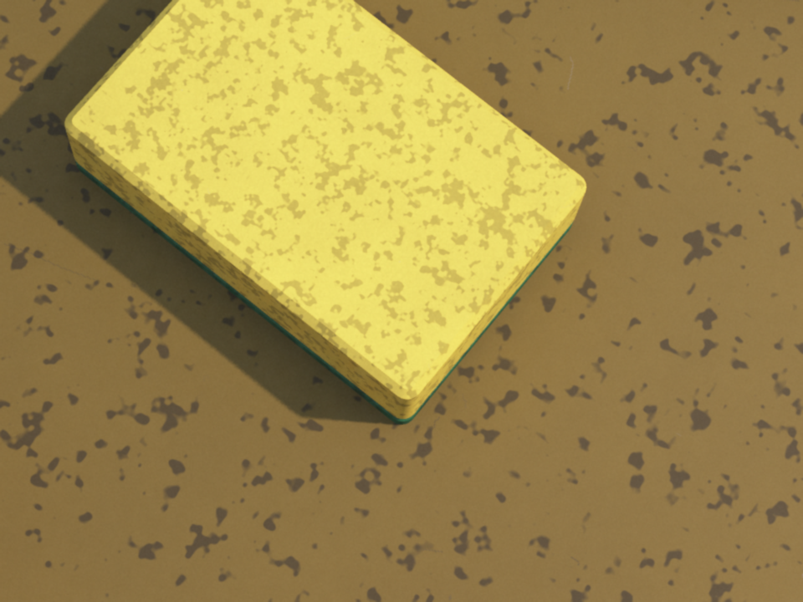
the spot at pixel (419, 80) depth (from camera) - 0.561 metres.
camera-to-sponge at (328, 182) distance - 0.553 metres.
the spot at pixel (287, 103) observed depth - 0.558 metres.
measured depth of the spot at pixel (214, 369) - 0.574 metres.
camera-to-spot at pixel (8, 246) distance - 0.580 metres.
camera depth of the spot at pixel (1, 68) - 0.592 metres.
